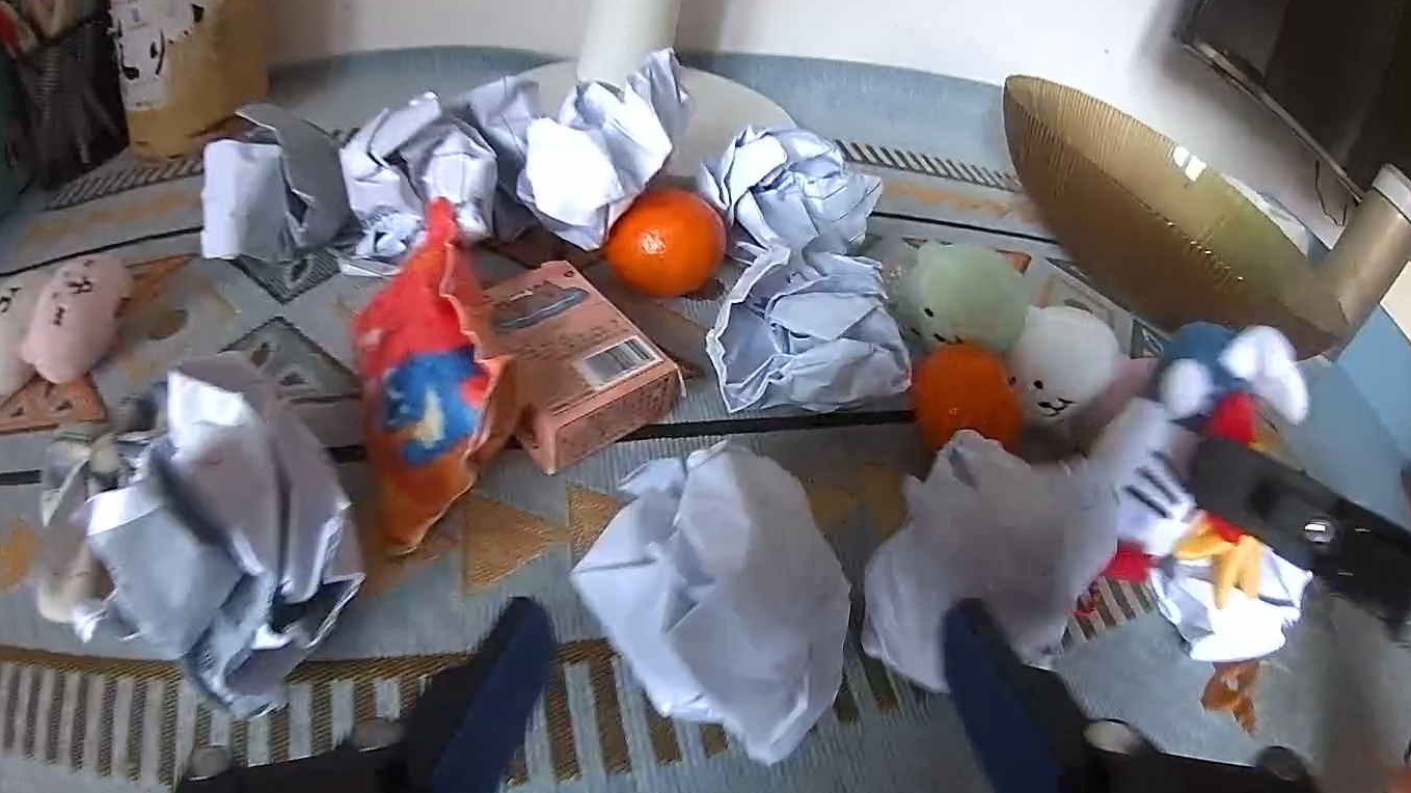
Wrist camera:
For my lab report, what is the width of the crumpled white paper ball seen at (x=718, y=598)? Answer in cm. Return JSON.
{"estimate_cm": 4.2}
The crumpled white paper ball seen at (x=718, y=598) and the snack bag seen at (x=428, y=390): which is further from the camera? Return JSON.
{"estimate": "snack bag"}
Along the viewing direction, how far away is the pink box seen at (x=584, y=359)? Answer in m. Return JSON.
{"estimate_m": 0.160}
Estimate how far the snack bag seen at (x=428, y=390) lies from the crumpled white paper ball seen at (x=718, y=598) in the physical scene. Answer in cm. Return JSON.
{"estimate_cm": 8.0}
